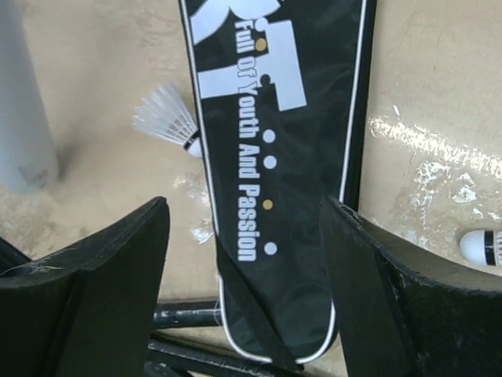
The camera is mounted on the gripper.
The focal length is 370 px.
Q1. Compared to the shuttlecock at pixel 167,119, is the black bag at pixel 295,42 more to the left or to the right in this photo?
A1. right

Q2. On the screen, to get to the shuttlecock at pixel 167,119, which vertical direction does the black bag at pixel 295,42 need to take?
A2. down

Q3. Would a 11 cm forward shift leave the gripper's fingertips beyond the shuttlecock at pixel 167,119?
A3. no

